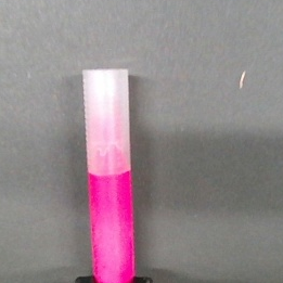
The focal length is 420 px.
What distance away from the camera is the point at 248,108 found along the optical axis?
162 millimetres

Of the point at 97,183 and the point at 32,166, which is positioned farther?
the point at 32,166

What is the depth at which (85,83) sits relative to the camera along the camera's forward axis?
13.8 cm

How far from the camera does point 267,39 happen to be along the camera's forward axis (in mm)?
158

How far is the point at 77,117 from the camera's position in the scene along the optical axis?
0.533ft

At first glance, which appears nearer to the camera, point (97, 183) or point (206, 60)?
point (97, 183)

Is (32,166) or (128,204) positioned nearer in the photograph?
(128,204)

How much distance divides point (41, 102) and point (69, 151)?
0.071ft

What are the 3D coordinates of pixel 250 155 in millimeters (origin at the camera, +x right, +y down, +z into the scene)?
(43, 6, 165)

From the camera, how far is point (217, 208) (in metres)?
0.168

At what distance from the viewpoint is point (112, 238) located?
0.140 m

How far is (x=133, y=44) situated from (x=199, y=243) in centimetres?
8.3

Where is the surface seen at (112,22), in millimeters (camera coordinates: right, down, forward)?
(-11, -44, 157)

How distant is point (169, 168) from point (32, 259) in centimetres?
6.9

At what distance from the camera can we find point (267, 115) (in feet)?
0.533

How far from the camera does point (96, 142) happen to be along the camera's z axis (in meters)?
0.137

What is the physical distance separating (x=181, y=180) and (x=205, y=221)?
20mm

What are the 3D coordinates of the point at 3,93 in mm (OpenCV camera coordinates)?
(-53, -18, 161)

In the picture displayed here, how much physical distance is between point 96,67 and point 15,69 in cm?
3.0

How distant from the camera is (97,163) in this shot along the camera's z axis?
0.138 meters

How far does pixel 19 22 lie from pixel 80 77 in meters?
0.030
